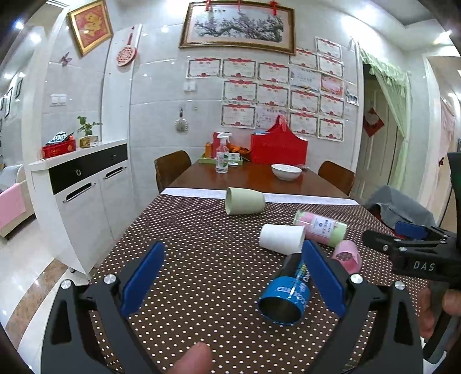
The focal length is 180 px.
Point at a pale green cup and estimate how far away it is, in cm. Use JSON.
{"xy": [241, 200], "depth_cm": 48.8}
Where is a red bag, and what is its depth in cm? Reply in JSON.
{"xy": [279, 146], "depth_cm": 119.6}
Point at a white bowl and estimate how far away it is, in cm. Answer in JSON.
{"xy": [284, 172], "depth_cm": 86.6}
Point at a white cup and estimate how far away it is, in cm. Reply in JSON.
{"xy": [284, 239], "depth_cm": 33.4}
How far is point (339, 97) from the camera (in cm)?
120.8
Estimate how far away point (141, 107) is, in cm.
127.4
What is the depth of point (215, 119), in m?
1.325
